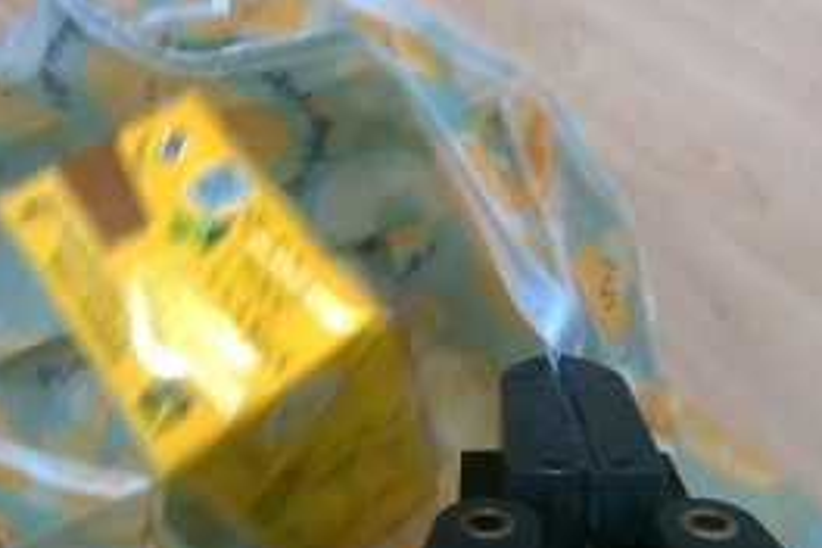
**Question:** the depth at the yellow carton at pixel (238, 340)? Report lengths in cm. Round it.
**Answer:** Estimated at 10 centimeters.

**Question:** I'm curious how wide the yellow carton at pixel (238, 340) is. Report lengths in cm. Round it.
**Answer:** About 4 centimeters across.

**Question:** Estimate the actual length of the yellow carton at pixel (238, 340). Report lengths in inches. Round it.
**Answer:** My estimate is 4 inches.

